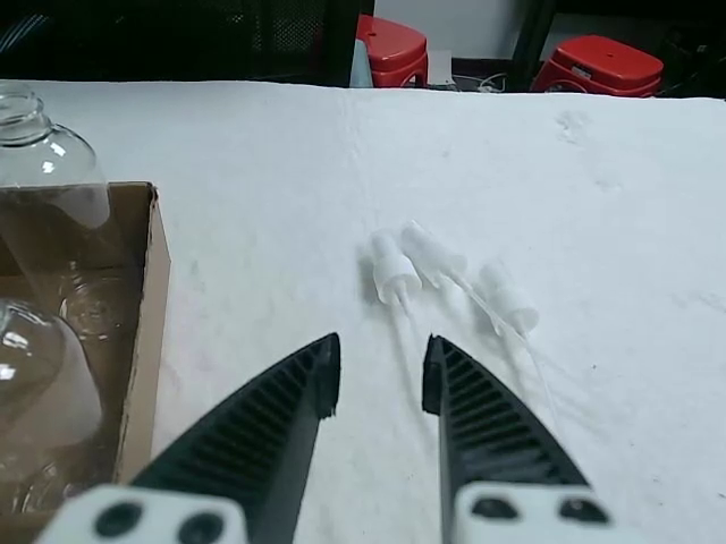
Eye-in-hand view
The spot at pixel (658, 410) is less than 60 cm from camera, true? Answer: Yes
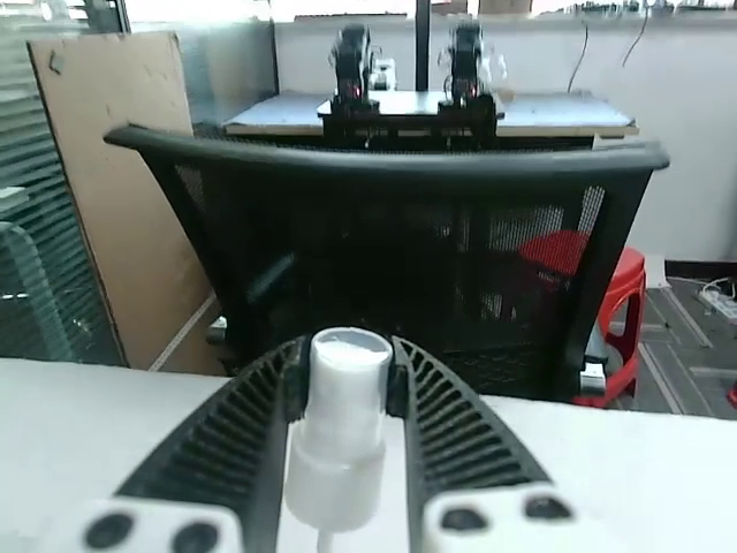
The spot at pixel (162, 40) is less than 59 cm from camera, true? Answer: No
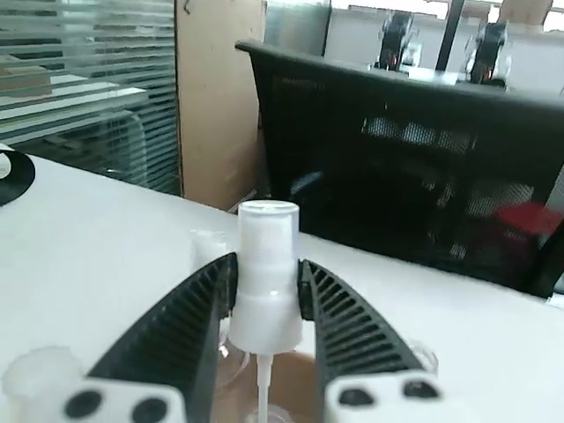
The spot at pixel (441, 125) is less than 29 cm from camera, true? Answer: No
